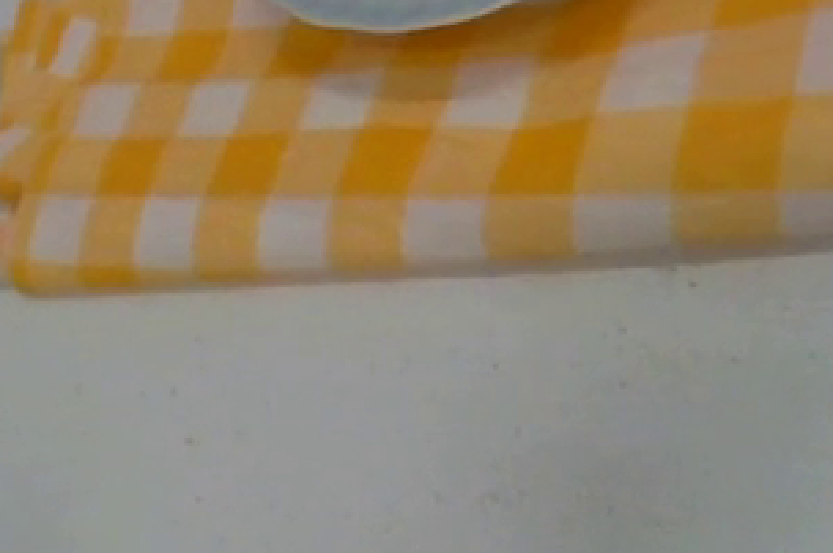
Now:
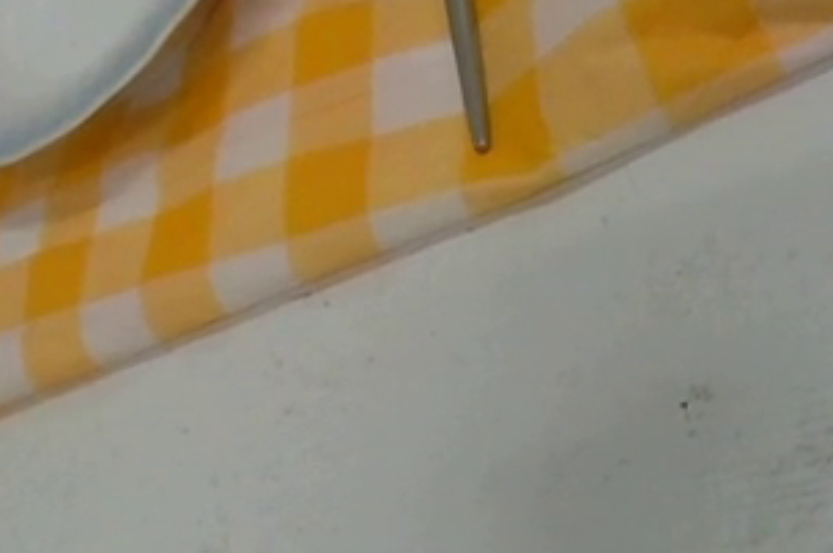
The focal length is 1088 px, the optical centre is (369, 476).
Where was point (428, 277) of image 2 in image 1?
[821, 289]
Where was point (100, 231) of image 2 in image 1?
[446, 125]
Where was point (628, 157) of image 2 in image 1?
out of view
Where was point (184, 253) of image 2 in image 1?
[547, 181]
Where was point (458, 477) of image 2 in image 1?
[810, 510]
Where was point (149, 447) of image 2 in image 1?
[447, 369]
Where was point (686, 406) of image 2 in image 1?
out of view
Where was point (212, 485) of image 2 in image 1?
[514, 431]
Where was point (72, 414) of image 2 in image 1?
[361, 307]
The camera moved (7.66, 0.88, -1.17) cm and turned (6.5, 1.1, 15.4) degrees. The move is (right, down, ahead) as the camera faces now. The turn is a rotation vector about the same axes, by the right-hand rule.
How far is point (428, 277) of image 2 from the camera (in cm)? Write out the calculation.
Match in image 1: (821, 289)
Lens distortion: small
With the camera's turn undone = (821, 289) rotated by (-6.5, -1.1, -15.4) degrees = (741, 307)
Parallax in x = 741 − 428 = 313 px
Pixels from centre = 741 − 369 = 372 px
Depth = (focal length × move right − pixels from centre × move ahead) / parallax = (1088 × 7.66 − 372 × (-1.17)) / 313 = (8334.08 − (-435.24)) / 313 = 8769.32 / 313 = 28.0 cm
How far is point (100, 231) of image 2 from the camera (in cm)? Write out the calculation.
Match in image 1: (446, 125)
Lens distortion: small
With the camera's turn undone = (446, 125) rotated by (-6.5, -1.1, -15.4) degrees = (346, 251)
Parallax in x = 346 − 100 = 246 px
Pixels from centre = 346 − 369 = -23 px
Depth = (focal length × move right − pixels from centre × move ahead) / parallax = (1088 × 7.66 − (-23) × (-1.17)) / 246 = (8334.08 − 26.91) / 246 = 8307.17 / 246 = 33.8 cm
